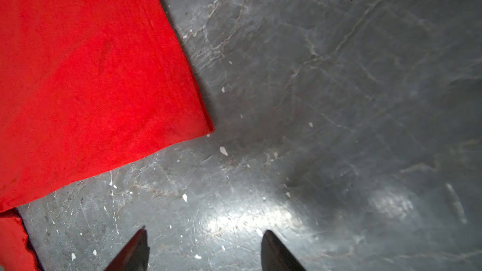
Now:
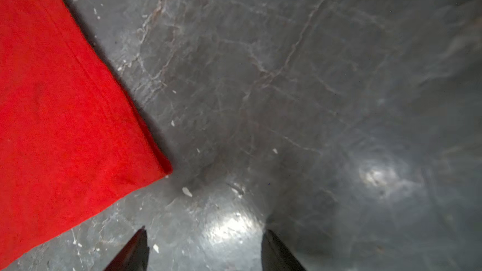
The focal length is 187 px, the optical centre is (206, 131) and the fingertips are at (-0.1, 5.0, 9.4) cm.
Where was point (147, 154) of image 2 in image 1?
[197, 112]
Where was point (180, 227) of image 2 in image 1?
[211, 181]
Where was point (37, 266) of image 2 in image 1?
[71, 201]
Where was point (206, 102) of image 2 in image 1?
[257, 75]
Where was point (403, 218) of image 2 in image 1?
[415, 196]
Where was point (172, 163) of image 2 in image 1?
[215, 124]
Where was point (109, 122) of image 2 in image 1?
[167, 81]
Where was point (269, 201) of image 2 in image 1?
[296, 168]
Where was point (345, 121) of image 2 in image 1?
[379, 107]
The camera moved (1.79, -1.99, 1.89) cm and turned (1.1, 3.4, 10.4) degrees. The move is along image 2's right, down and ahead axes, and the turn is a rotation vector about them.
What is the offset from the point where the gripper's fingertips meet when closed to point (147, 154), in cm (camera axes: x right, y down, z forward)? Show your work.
Match in image 1: (197, 112)
Lens distortion: small
Without the rotation = (197, 112) rotated by (-1.1, -3.4, -10.4) degrees = (183, 118)
Disparity in x = 183 - 147 = 36 px
Pixels from centre = 183 - 206 = -23 px
Depth = (focal length × move right - pixels from centre × move ahead) / disparity = (187 × 1.79 - (-23) × 1.89) / 36 = (334.73 - (-43.47)) / 36 = 378.2 / 36 = 10.5 cm
Right of the camera = (x - centre x) × depth / focal length = (147 - 206) × 10.5 / 187 = -3.3 cm
Down from the camera = (y - centre y) × depth / focal length = (154 - 131) × 10.5 / 187 = 1.3 cm
Offset = (right, down, depth) - fingertips = (-3.3, 1.3, 10.5) - (-0.1, 5.0, 9.4) = (-3.2, -3.7, 1.1) cm
Between the fingers? no
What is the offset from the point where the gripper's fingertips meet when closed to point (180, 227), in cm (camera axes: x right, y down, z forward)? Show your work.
Match in image 1: (211, 181)
Lens distortion: small
Without the rotation = (211, 181) rotated by (-1.1, -3.4, -10.4) degrees = (209, 184)
Disparity in y = 184 - 227 = -43 px
Pixels from centre = 184 - 131 = 53 px
Depth = (focal length × move down - pixels from centre × move ahead) / disparity = (187 × (-1.99) - 53 × 1.89) / (-43) = (-372.13 - 100.17) / (-43) = -472.3 / (-43) = 11.0 cm
Right of the camera ≈ -1.5 cm
Down from the camera ≈ 5.3 cm
Offset = (right, down, depth) - fingertips = (-1.5, 5.3, 11.0) - (-0.1, 5.0, 9.4) = (-1.4, 0.3, 1.6) cm
Between the fingers? maybe
